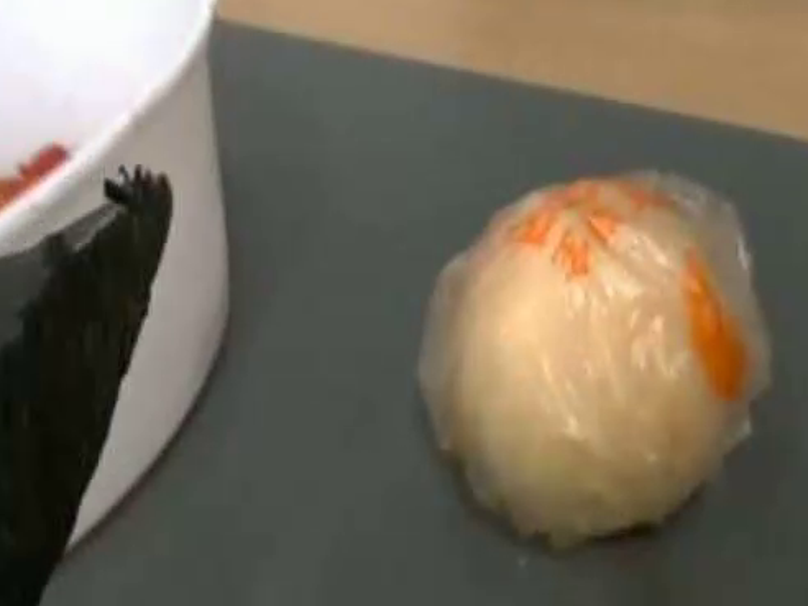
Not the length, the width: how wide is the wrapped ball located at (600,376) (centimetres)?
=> That'd be about 9.8cm.
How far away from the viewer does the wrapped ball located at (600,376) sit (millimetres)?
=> Looks like 198mm.
